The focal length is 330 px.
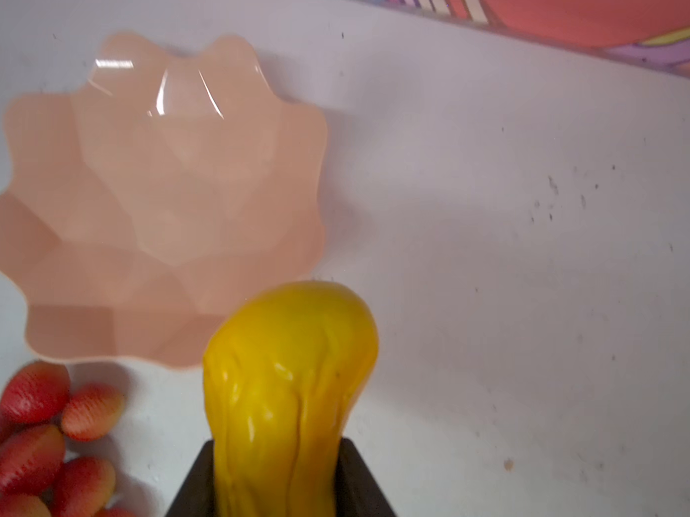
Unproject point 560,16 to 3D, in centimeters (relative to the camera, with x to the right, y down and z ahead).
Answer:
(21.7, -23.8, 41.5)

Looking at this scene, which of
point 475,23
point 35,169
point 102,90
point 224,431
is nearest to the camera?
point 224,431

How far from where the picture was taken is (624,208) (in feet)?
1.154

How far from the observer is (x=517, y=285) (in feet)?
1.019

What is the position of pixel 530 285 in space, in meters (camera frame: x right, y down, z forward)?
(0.146, 0.021, 0.313)

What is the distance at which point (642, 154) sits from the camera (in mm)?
374

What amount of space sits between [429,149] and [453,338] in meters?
0.164

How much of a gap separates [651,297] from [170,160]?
1.361 ft

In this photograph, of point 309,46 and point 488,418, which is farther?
point 309,46

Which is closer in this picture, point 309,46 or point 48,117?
point 48,117

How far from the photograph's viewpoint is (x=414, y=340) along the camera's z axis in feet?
0.916

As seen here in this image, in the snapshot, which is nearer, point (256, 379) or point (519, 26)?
point (256, 379)

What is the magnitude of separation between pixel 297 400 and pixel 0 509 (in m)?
0.196

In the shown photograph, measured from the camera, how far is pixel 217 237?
10.40 inches

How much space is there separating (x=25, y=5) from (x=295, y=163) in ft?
1.235

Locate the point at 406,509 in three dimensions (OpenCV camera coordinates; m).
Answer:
(0.040, 0.163, 0.241)

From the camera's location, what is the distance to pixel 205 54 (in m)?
0.259

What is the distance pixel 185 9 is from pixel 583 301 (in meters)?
0.465

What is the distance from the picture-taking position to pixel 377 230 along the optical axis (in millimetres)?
303

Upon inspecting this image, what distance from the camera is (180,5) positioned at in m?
0.346

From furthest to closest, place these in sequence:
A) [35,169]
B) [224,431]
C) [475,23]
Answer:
1. [475,23]
2. [35,169]
3. [224,431]

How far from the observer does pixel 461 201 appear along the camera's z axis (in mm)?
327

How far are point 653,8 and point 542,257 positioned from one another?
0.270 meters
